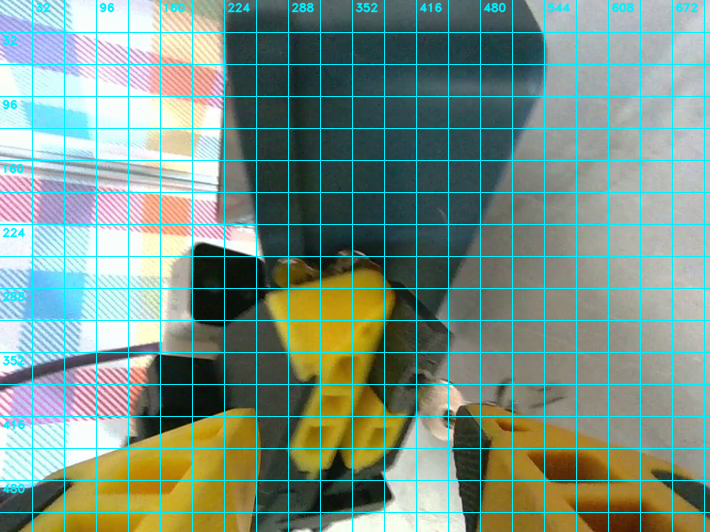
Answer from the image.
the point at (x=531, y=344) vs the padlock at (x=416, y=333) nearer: the padlock at (x=416, y=333)
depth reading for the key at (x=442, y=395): 4.7 in
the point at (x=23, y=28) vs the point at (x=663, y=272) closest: the point at (x=663, y=272)
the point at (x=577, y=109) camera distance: 7.0 in
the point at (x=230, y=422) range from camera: 3.2 in
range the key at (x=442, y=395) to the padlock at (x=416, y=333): 0.7 in
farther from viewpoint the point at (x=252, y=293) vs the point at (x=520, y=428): the point at (x=252, y=293)
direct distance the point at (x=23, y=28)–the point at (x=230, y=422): 26.1 in
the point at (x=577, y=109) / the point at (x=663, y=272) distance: 3.0 in
